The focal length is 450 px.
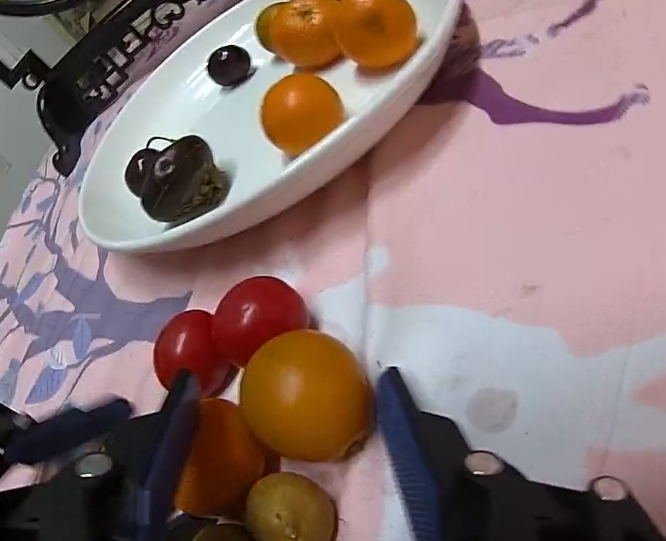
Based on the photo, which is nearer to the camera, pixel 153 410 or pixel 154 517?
pixel 154 517

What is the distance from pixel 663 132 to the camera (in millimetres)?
119

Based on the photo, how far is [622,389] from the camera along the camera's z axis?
0.09 meters

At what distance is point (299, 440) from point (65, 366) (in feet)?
0.59

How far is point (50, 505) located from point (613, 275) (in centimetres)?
14.4

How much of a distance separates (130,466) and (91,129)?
498 millimetres

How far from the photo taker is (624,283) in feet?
0.35

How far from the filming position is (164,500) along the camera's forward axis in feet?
0.24

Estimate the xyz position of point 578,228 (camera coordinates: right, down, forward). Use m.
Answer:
(0.076, -0.013, 0.123)

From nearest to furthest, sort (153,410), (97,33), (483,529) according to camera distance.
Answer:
(483,529) < (153,410) < (97,33)

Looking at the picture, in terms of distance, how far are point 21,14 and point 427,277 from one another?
49.2 cm

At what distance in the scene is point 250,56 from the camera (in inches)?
10.74

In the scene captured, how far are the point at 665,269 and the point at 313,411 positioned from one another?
106 mm

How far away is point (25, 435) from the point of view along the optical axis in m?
0.14

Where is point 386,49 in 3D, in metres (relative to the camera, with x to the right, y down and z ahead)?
(0.026, -0.100, 0.185)

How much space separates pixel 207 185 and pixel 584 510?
195 mm

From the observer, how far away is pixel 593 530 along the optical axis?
0.06 metres

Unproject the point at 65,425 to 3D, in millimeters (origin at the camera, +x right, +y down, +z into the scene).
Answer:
(-106, 63, 149)

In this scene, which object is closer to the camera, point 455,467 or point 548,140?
point 455,467

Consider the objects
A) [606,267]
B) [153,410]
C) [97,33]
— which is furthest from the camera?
[97,33]

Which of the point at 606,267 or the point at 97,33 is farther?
the point at 97,33

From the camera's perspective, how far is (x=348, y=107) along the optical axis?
0.20m

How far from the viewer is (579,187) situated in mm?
129
